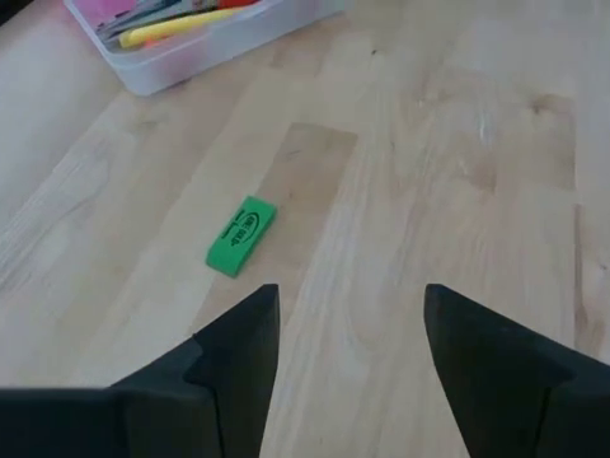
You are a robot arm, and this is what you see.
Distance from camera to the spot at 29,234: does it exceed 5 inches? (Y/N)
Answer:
Y.
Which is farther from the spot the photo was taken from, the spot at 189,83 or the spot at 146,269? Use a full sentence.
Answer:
In this photo, of the spot at 189,83 and the spot at 146,269, the more distant one is the spot at 189,83.
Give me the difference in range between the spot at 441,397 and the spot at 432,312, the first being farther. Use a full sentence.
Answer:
The range offset of the spot at 441,397 beyond the spot at 432,312 is 3.5 inches.
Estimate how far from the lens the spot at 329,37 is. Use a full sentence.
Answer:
The spot at 329,37 lies at roughly 13.6 inches from the camera.
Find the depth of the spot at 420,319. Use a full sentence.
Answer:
From where the picture was taken, the spot at 420,319 is about 8.2 inches away.
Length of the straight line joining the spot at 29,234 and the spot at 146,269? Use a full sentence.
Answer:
The spot at 146,269 lies at a distance from the spot at 29,234 of about 3.2 inches.
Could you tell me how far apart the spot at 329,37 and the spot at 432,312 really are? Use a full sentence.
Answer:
A straight line from the spot at 329,37 to the spot at 432,312 would be 12.0 inches long.
